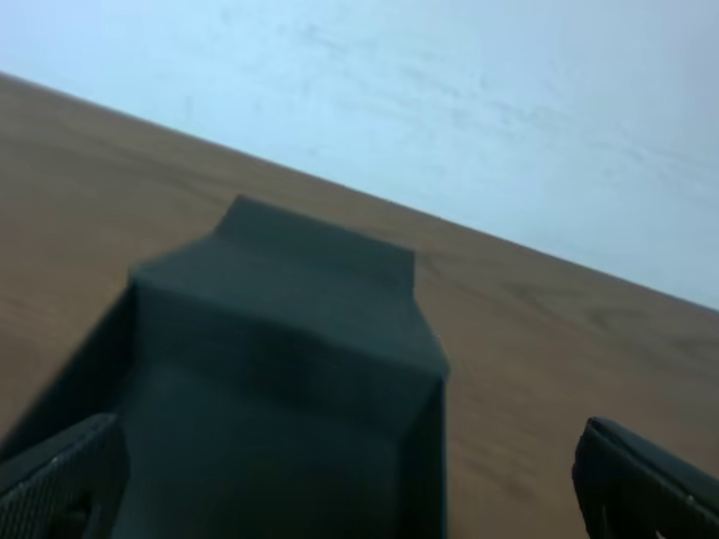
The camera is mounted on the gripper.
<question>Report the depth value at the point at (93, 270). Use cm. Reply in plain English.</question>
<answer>The point at (93, 270) appears at a camera distance of 37.9 centimetres.</answer>
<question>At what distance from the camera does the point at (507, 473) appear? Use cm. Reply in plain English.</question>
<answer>From where the picture was taken, the point at (507, 473) is about 35.1 centimetres away.</answer>
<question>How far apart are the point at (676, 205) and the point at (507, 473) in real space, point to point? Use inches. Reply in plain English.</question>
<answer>The direct distance between the point at (676, 205) and the point at (507, 473) works out to 17.2 inches.</answer>
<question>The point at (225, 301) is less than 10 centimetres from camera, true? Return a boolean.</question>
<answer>false</answer>
